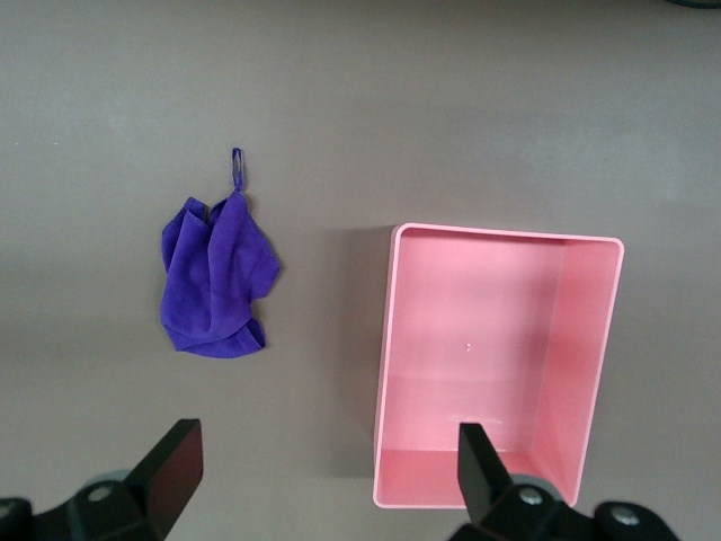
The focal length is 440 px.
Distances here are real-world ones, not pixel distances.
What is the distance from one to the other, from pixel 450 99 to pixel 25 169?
493 millimetres

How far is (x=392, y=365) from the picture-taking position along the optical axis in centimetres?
56.3

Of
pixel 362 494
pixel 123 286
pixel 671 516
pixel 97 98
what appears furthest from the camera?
pixel 671 516

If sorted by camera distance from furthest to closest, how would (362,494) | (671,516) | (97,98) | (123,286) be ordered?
(671,516), (362,494), (123,286), (97,98)

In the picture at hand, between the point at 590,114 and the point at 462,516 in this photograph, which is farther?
the point at 462,516

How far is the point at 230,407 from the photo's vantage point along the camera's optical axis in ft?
1.839

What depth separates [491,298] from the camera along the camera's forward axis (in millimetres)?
555

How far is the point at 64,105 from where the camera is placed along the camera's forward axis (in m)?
0.481

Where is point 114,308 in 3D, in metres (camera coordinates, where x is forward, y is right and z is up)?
(0.527, -0.303, -0.044)

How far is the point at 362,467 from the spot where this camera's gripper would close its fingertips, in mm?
472

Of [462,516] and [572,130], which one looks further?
[462,516]

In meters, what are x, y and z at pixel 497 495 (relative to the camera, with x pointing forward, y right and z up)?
(0.111, 0.034, -0.057)

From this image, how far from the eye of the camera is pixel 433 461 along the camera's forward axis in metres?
0.567

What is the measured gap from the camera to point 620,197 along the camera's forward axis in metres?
0.545

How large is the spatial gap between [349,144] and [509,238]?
22.8cm

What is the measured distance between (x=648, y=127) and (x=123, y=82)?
62.1 centimetres

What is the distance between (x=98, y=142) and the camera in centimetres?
49.0

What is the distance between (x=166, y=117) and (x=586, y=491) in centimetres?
74.3

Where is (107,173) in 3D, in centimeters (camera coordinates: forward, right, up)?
(49.7, -29.4, 11.4)

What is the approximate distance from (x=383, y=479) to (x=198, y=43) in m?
0.548

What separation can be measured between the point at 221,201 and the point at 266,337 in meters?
0.175

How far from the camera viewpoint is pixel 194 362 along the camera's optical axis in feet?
1.796

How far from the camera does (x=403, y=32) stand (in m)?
0.492

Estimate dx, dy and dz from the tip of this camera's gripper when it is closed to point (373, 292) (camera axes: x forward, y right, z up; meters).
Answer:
(0.381, 0.023, 0.035)

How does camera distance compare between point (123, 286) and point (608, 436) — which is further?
point (608, 436)

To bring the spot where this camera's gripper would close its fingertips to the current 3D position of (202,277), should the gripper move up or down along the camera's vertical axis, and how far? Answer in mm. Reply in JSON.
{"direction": "up", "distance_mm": 53}

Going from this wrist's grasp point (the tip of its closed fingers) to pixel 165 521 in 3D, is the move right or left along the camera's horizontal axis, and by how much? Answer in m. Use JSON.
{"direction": "left", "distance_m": 0.045}
